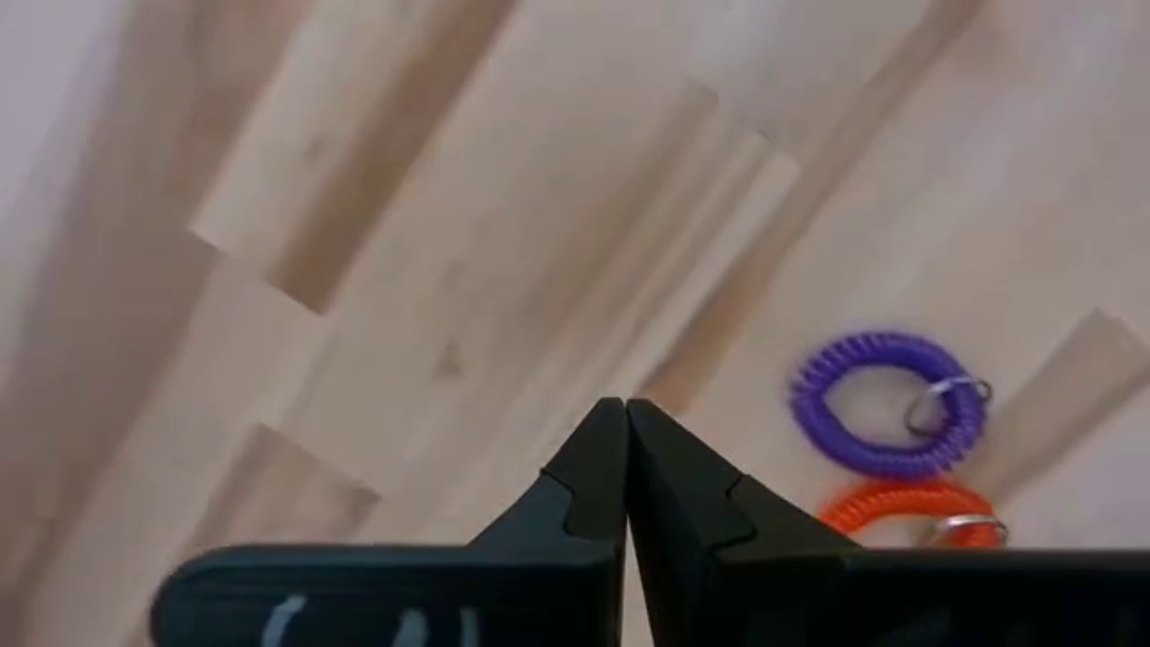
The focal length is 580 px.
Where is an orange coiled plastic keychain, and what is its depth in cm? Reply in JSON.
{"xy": [881, 500], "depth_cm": 18.2}
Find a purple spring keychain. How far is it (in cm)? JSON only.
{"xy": [904, 351], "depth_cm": 17.5}
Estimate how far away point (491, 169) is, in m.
0.164
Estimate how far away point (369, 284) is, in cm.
17.1
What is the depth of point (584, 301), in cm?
17.3
